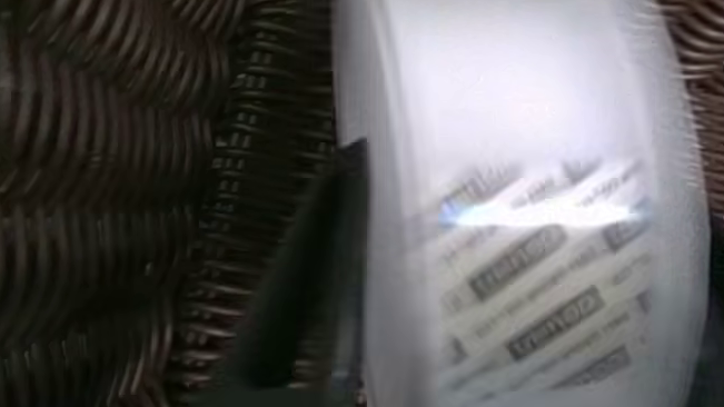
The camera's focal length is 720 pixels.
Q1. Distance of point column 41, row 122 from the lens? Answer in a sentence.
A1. The depth is 11.6 cm.

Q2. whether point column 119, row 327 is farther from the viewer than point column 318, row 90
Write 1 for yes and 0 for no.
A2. 0

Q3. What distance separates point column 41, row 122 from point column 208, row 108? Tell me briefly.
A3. Close to 6.7 cm.

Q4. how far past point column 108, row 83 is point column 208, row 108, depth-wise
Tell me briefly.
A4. About 4.5 cm.

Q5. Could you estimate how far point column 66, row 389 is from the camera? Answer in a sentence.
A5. I'd estimate 14.2 cm.

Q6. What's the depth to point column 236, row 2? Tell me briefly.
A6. Estimated at 18.3 cm.

